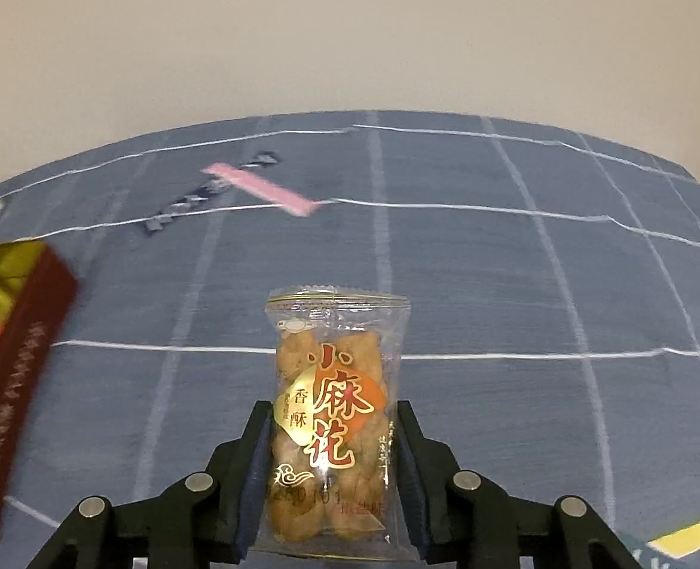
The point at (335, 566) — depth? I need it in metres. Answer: It's about 0.128 meters away.
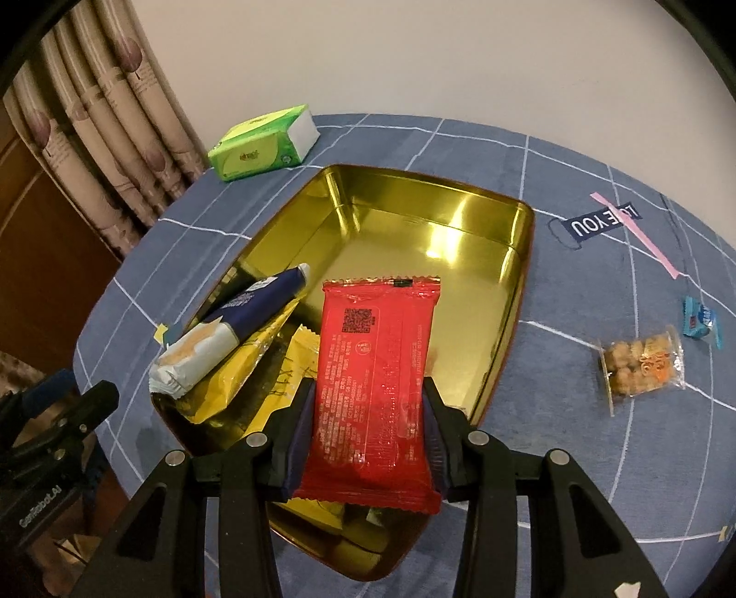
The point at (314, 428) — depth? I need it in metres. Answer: It's about 0.105 meters away.
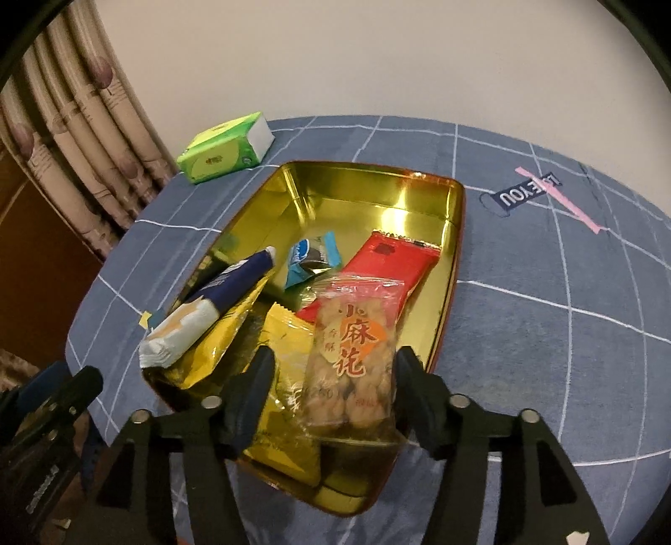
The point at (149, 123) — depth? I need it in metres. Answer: It's about 0.547 meters away.
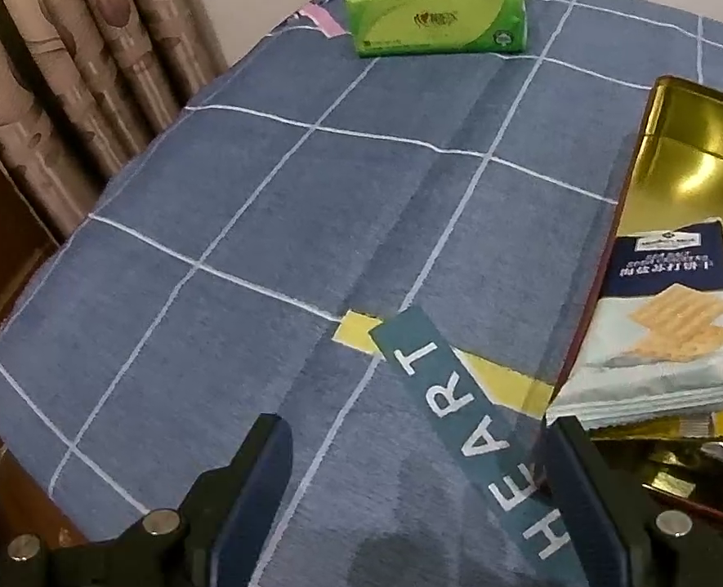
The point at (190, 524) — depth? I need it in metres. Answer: It's about 0.076 meters away.
